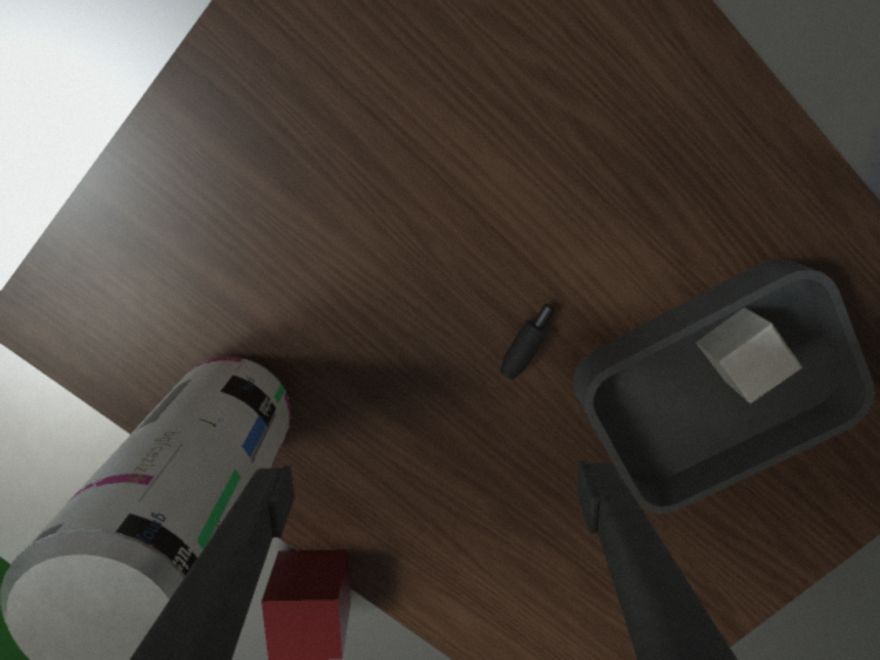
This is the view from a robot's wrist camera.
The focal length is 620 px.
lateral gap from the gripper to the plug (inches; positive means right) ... +1.5
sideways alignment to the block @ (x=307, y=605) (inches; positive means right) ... -2.4
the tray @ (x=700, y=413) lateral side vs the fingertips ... right
